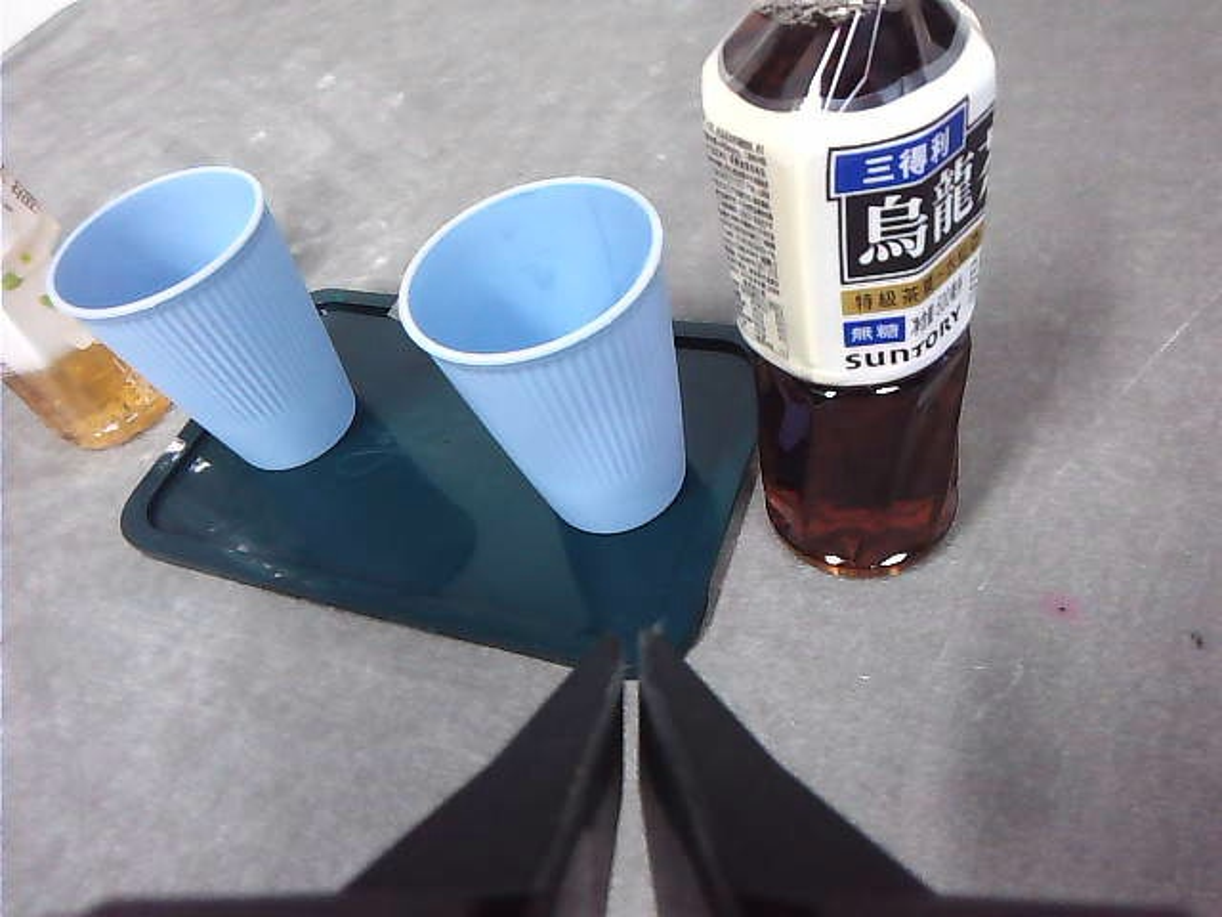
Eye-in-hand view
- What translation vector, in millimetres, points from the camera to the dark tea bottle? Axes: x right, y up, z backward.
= (43, 68, -167)
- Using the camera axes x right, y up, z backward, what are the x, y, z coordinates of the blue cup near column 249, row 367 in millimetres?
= (-142, 33, -326)
